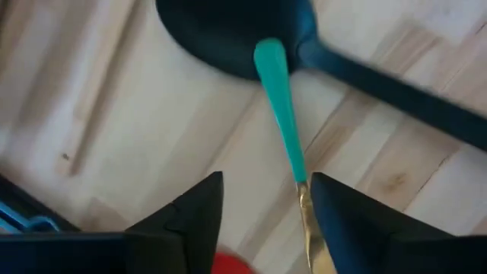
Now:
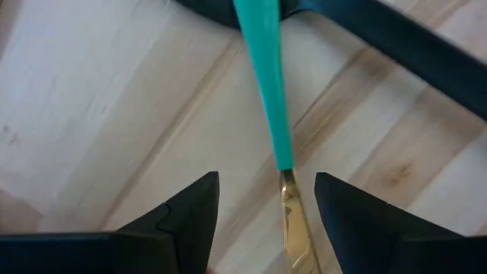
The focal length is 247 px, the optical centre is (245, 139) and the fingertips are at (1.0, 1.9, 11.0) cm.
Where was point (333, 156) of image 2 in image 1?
[339, 169]
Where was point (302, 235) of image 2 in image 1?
[318, 235]
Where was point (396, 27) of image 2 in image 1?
[369, 75]
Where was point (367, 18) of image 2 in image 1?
[349, 70]
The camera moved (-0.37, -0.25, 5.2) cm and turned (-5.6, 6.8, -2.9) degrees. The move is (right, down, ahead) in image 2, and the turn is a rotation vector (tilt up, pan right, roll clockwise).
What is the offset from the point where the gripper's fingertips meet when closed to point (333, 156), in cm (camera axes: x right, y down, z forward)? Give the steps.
Same point in image 1: (339, 169)
Lens distortion: small
Without the rotation = (339, 169) rotated by (5.6, -6.8, 2.9) degrees = (305, 148)
Parallax in x = 305 - 333 = -28 px
Pixels from centre = 305 - 245 = 60 px
Depth = (focal length × move right - pixels from centre × move ahead) / parallax = (247 × (-0.37) - 60 × 5.2) / (-28) = (-91.39 - 312) / (-28) = -403.39 / (-28) = 14.4 cm
Right of the camera = (x - centre x) × depth / focal length = (333 - 245) × 14.4 / 247 = 5.1 cm
Down from the camera = (y - centre y) × depth / focal length = (156 - 139) × 14.4 / 247 = 1.0 cm
From the fingertips = (right, down, depth) - fingertips = (5.1, 1.0, 14.4) - (1.0, 1.9, 11.0) = (4.1, -0.9, 3.4) cm
Between the fingers? no
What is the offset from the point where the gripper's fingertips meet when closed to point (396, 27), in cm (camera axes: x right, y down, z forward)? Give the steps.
Same point in image 1: (369, 75)
Lens distortion: small
Without the rotation = (369, 75) rotated by (5.6, -6.8, 2.9) degrees = (341, 58)
Parallax in x = 341 - 396 = -55 px
Pixels from centre = 341 - 245 = 96 px
Depth = (focal length × move right - pixels from centre × move ahead) / parallax = (247 × (-0.37) - 96 × 5.2) / (-55) = (-91.39 - 499.2) / (-55) = -590.59 / (-55) = 10.7 cm
Right of the camera = (x - centre x) × depth / focal length = (396 - 245) × 10.7 / 247 = 6.5 cm
Down from the camera = (y - centre y) × depth / focal length = (27 - 139) × 10.7 / 247 = -4.9 cm
From the fingertips = (right, down, depth) - fingertips = (6.5, -4.9, 10.7) - (1.0, 1.9, 11.0) = (5.5, -6.8, -0.3) cm
Between the fingers? no
